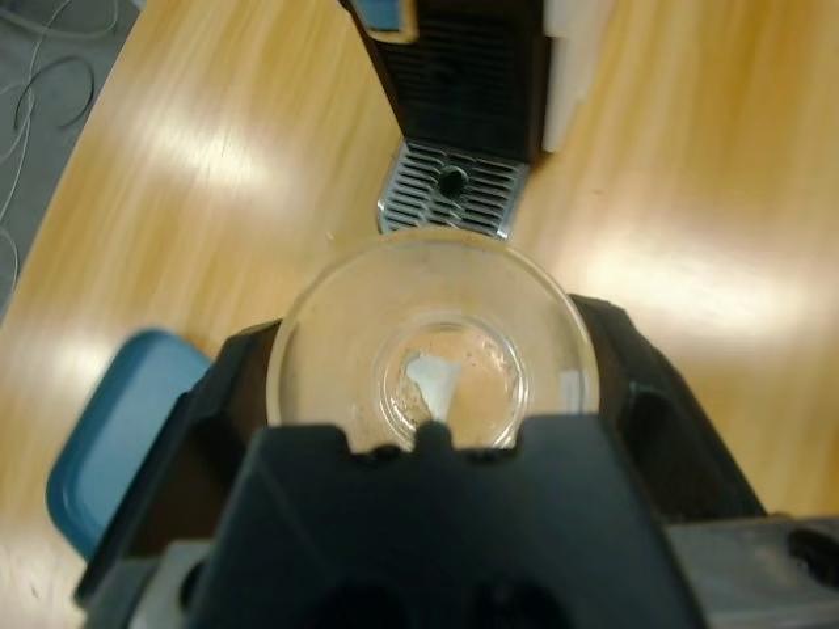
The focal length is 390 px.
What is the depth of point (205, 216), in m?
0.31
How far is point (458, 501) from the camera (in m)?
0.05
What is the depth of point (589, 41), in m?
0.21
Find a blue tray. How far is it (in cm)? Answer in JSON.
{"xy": [155, 366], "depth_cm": 29.5}
